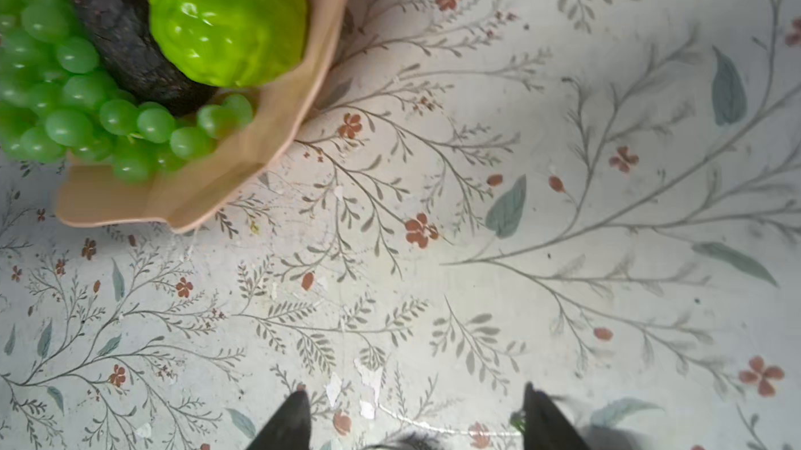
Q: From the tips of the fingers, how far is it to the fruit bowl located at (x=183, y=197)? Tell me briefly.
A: About 7.4 inches straight-line.
